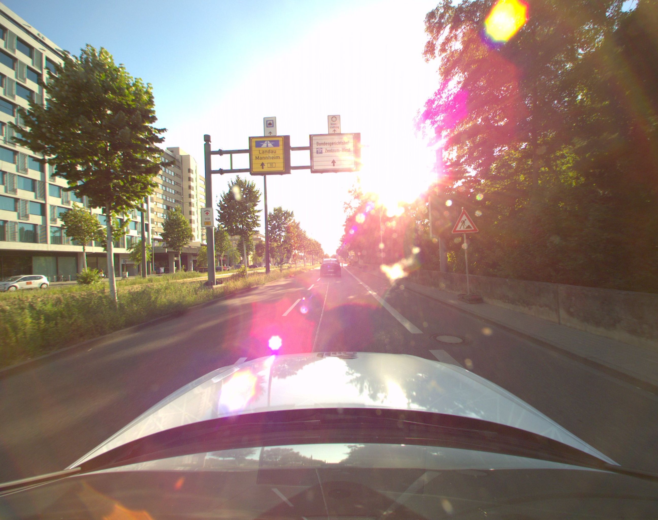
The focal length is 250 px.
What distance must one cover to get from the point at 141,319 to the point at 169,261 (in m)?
61.2

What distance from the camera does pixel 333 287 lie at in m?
13.7

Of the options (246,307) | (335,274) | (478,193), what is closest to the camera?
(246,307)

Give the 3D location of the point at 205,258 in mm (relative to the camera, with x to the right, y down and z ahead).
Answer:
(-30709, -73, 58864)

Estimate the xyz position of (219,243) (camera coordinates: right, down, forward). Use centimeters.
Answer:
(-1665, -210, 3586)

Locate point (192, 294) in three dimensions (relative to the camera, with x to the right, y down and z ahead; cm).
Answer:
(-526, 134, 918)

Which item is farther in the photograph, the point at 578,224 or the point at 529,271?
the point at 529,271

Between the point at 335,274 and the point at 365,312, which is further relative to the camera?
the point at 335,274

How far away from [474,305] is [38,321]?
9.81 m

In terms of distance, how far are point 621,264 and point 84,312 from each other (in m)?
11.5

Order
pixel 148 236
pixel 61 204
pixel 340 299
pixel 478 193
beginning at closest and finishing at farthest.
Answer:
pixel 340 299
pixel 478 193
pixel 61 204
pixel 148 236

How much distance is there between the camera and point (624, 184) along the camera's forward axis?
512 centimetres

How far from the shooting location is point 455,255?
1130cm

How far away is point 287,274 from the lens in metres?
22.9

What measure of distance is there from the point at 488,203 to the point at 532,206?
605cm

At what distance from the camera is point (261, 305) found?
8607 millimetres

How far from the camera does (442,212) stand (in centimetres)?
1129

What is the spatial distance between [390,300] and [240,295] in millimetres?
6654

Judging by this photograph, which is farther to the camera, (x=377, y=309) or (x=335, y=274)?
(x=335, y=274)

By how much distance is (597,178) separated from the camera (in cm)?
574

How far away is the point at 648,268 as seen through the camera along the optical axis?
485 cm

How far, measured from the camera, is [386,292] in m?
11.1

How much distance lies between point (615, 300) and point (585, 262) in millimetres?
2200
